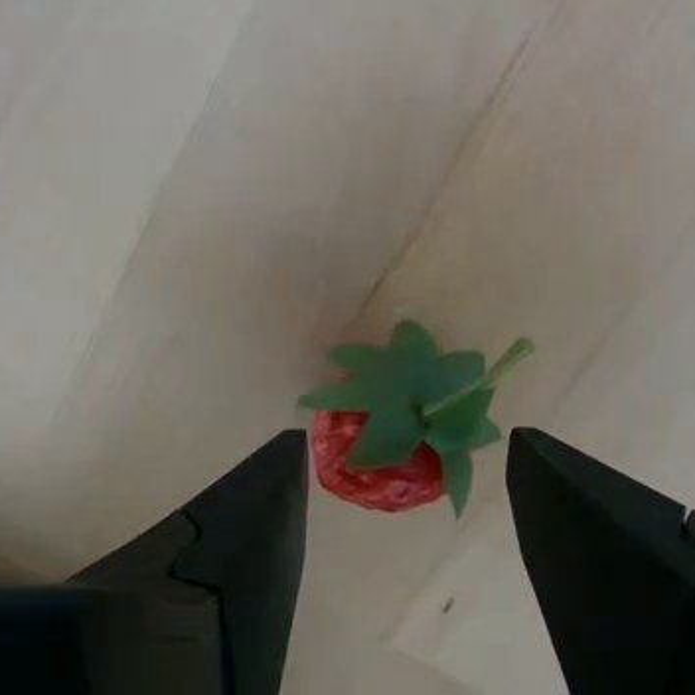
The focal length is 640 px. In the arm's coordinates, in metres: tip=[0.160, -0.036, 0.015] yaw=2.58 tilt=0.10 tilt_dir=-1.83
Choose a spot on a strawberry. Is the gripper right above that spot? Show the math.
Strawberry: pixel (384, 443)
Spot straight below the gripper: (393, 449)
Offset right in the picture ≈ -0.001 m
Offset up in the picture ≈ 0.000 m
Picture right, in the arm's axes = (cos(yaw), sin(yaw)) = (cos(2.58), sin(2.58)) = (-0.846, 0.533)
Picture up, in the arm's axes = (-sin(yaw), cos(yaw)) = (-0.533, -0.846)
Move = offset right · picture right + offset up · picture up = -0.001 · (-0.846, 0.533) + 0.000 · (-0.533, -0.846) = (0.001, -0.001) m
New position = tip + move = (0.160, -0.036) + (0.001, -0.001) = (0.161, -0.037) m
Length of the move = √(0.001² + (-0.001)²) = 0.001 m
Lined up (within 0.02 m)? 0.001 < 0.02, so yes
